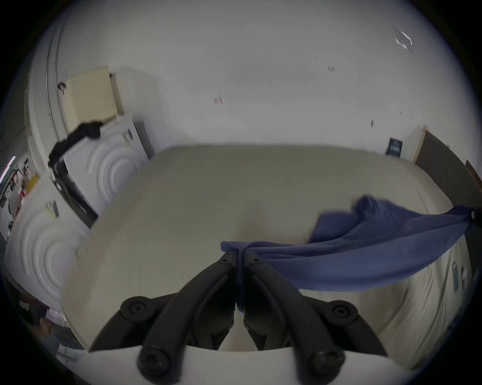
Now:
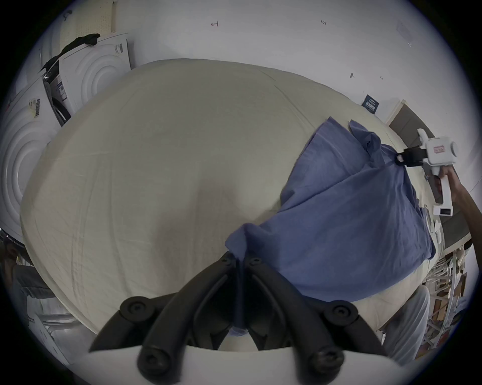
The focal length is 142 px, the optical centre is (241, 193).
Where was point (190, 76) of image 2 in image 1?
[199, 201]
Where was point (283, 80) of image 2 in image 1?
[301, 176]
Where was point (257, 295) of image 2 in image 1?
on the gripper
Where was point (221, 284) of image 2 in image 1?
on the gripper
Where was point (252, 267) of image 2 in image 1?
on the gripper
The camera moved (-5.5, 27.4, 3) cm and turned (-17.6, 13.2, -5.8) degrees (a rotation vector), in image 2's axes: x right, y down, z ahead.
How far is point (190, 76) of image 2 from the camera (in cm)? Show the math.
In image 1: (199, 201)
Lens distortion: too large to triangulate
Depth ≈ 35.4 cm
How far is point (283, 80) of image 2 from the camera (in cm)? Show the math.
In image 1: (301, 176)
Lens distortion: too large to triangulate
Depth ≈ 45.3 cm
